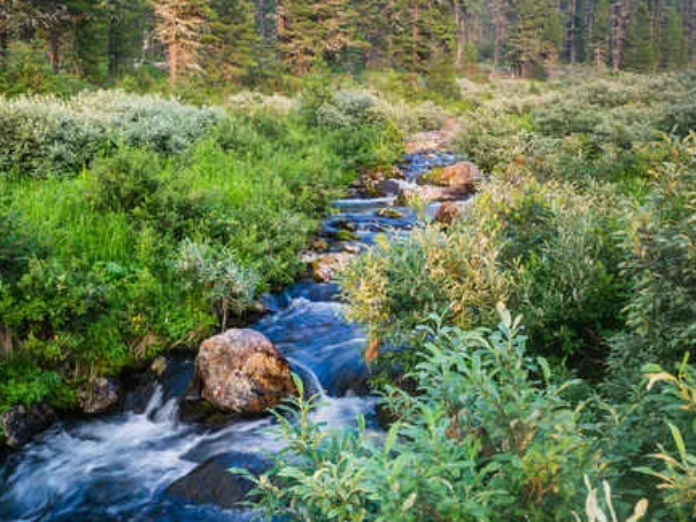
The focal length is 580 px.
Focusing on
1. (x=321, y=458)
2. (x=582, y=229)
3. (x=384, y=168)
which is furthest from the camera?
(x=384, y=168)

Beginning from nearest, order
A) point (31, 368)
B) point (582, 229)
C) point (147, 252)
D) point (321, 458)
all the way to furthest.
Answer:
point (321, 458)
point (582, 229)
point (31, 368)
point (147, 252)

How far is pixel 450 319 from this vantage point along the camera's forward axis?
555 cm

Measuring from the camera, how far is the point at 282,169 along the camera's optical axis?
1406cm

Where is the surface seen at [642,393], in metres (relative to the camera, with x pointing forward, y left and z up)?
(2.98, -1.55, -0.70)

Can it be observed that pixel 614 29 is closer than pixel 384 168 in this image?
No

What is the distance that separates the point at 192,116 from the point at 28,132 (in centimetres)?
498

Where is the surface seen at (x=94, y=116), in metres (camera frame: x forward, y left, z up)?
(12.20, 5.25, 2.99)

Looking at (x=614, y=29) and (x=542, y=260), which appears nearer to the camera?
(x=542, y=260)

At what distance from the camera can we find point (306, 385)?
741 cm

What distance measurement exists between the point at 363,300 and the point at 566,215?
2.23 m

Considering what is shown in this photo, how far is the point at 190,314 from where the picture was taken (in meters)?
8.14

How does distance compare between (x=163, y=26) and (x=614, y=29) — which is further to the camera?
(x=614, y=29)

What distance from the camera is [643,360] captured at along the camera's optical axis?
3.77 meters

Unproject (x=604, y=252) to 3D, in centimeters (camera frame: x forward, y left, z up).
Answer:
(540, -245, 8)

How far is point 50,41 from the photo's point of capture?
2716 cm

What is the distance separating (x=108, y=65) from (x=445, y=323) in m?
32.9

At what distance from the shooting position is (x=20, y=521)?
563 centimetres

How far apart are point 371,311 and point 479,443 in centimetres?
352

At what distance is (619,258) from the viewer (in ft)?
17.7

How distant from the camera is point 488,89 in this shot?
148 ft

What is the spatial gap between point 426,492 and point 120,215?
7730mm

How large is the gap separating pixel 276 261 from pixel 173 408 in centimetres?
320
